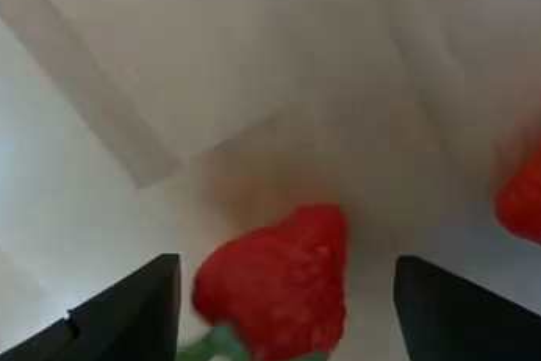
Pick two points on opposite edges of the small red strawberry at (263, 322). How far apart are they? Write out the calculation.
Actual size ~ 2.9 cm
Endpoints: (195, 306), (337, 341)
Size in the image = sqrt((337 - 195)**2 + (341 - 306)**2) = 146 px
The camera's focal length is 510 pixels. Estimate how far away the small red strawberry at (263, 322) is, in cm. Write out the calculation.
Depth = focal length * actual size / size in the image = 510 * 2.9 / 146 = 10.1 cm
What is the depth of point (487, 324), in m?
0.073
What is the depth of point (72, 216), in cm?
12.4
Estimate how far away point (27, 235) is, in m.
0.130
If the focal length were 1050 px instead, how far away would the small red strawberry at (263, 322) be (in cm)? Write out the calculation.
Depth = focal length * actual size / size in the image = 1050 * 2.9 / 146 = 20.9 cm
